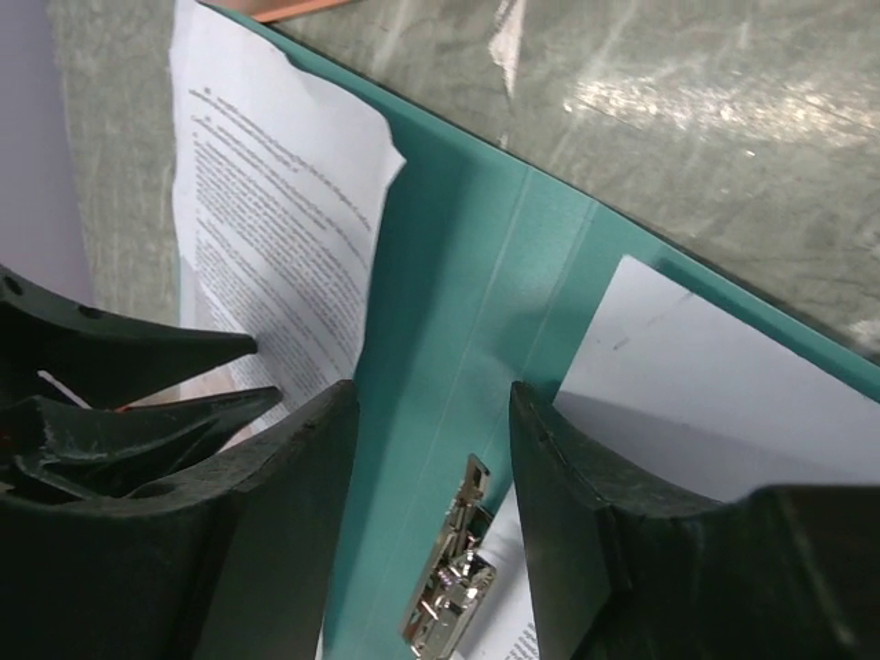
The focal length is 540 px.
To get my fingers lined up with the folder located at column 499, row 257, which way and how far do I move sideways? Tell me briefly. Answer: 0.7 inches to the right, approximately.
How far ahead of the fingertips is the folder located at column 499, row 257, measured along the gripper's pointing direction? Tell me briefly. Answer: Around 1.3 inches to go.
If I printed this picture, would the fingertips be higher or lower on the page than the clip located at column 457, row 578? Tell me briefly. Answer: The fingertips are higher in the picture.
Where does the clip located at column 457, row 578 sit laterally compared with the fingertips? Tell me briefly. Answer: My estimate is 0.3 inches to the right.
